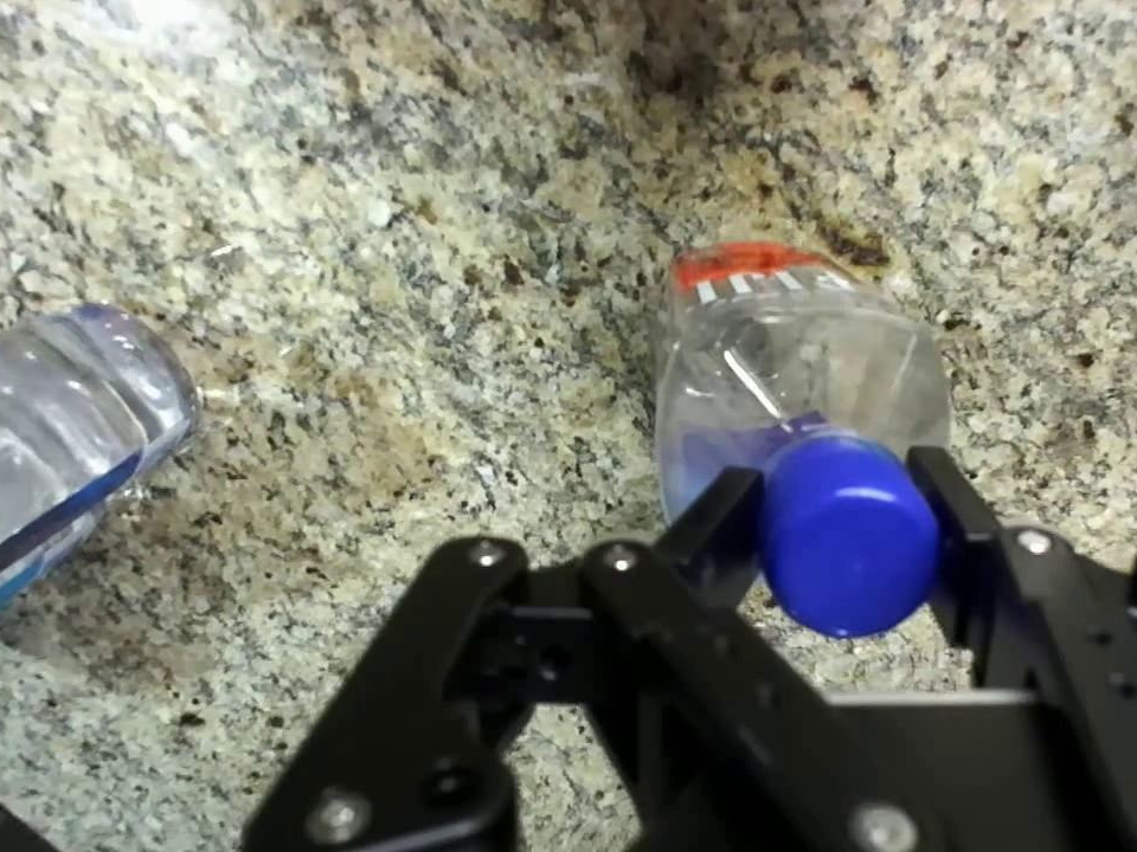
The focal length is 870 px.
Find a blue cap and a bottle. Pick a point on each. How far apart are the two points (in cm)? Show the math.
Blue cap: pixel (850, 522), depth ≈ 13.6 cm
Bottle: pixel (56, 406), depth ≈ 28.0 cm
Offset across the image ≈ 22.8 cm
Depth offset = 28.0 - 13.6 = 14.4 cm
Distance = √(offset across the image² + depth offset²) = √(22.8² + 14.4²) = 27.0 cm
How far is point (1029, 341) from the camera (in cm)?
33.2
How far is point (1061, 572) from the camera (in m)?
0.118
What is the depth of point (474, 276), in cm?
33.1
